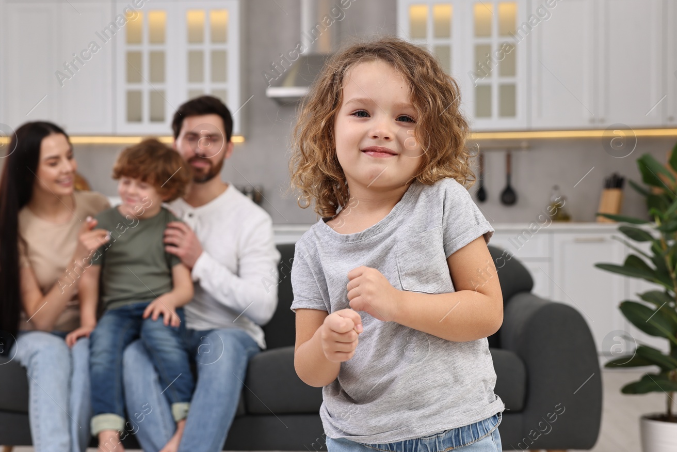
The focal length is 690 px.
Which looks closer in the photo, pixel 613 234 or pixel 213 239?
pixel 213 239

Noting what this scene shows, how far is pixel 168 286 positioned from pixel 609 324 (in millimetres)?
2844

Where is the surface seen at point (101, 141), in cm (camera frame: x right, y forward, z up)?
(-151, 435, 54)

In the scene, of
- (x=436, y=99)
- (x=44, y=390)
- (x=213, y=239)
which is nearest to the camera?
(x=436, y=99)

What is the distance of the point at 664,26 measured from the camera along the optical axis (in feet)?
13.2

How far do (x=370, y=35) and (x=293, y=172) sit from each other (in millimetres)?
193

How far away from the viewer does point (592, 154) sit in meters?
4.37

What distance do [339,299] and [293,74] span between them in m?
3.57

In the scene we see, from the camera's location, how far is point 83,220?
2008 millimetres

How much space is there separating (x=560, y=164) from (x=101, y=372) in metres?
3.47

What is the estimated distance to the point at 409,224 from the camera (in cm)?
73

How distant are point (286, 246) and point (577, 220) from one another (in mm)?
2654

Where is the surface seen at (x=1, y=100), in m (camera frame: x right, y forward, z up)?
(-2.04, 4.09, 0.76)

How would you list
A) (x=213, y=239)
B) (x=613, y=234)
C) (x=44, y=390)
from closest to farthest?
(x=44, y=390) < (x=213, y=239) < (x=613, y=234)

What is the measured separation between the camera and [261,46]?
448 centimetres

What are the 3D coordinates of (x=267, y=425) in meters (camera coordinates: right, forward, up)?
(-0.18, 1.74, -0.51)

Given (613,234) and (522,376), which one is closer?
(522,376)

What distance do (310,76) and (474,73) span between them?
977 mm

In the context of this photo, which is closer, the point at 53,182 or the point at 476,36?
the point at 53,182

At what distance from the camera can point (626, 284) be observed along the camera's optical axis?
3.86m

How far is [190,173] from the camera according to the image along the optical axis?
1907mm

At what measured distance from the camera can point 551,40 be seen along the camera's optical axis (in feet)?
13.3

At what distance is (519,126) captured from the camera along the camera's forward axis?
13.5 feet
